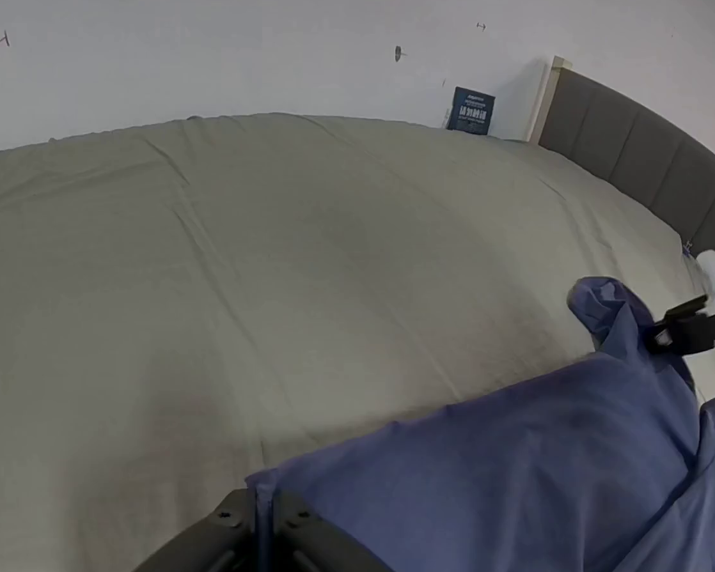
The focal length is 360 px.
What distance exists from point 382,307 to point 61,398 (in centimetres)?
26.2

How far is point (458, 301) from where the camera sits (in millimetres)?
351

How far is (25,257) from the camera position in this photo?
0.871 ft

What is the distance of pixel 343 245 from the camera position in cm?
38.0

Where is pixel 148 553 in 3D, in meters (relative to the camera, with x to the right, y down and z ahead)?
(-0.100, 0.138, 0.129)

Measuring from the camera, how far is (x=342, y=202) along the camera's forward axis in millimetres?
460

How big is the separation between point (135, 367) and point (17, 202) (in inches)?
15.14

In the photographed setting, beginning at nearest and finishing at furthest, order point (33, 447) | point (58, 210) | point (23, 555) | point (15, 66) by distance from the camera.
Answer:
point (23, 555)
point (33, 447)
point (58, 210)
point (15, 66)

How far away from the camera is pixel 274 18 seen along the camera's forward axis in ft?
2.35

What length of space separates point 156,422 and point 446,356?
223mm

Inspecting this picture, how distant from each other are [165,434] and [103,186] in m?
0.39

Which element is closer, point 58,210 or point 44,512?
point 44,512

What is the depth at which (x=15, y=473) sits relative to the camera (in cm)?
12.7

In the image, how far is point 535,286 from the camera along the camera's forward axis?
0.41 m

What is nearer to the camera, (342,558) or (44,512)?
(342,558)

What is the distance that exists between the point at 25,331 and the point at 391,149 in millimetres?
671

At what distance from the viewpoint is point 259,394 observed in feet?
0.73

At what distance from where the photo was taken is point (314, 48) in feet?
2.64

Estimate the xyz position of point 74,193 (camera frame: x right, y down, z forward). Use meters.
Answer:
(-0.367, -0.141, 0.378)

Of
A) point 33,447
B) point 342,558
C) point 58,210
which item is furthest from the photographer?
point 58,210

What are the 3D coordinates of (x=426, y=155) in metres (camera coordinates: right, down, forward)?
(0.146, -0.261, 0.711)

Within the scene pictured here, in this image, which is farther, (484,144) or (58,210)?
(484,144)

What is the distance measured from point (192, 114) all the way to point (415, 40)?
64.0 centimetres
